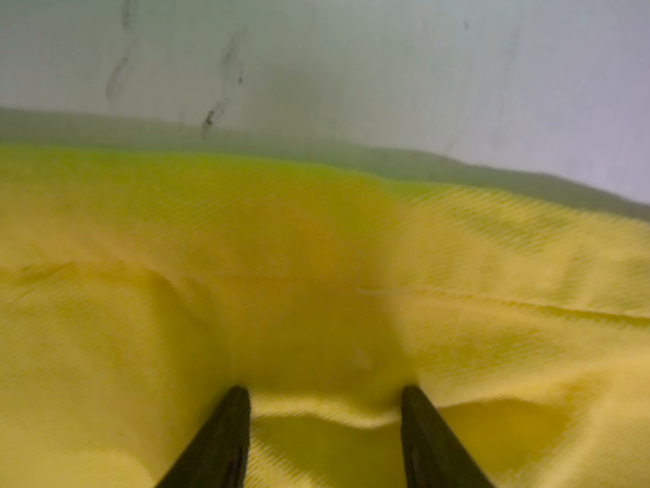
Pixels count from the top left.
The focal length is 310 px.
Where along the depth axis is the point at (533, 195), counting from the camera? [millimetres] Leave out the unit.
86
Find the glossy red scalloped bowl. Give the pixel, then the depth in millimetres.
Not in this picture.
Give the pixel coordinates of the fabric.
(80, 338)
